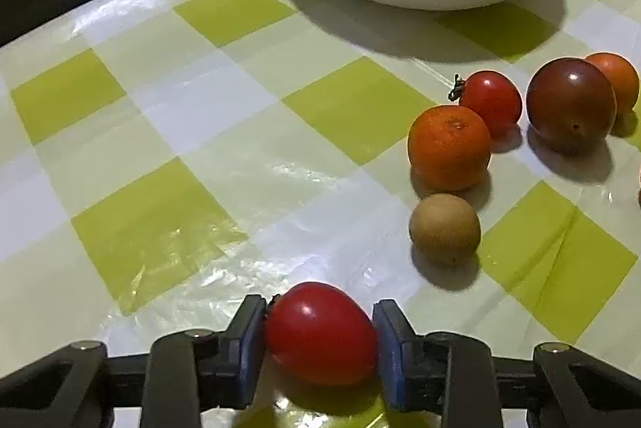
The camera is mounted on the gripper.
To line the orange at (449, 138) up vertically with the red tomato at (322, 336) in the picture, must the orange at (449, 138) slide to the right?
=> No.
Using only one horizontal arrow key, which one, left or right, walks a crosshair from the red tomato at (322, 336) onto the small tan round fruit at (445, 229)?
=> Right.
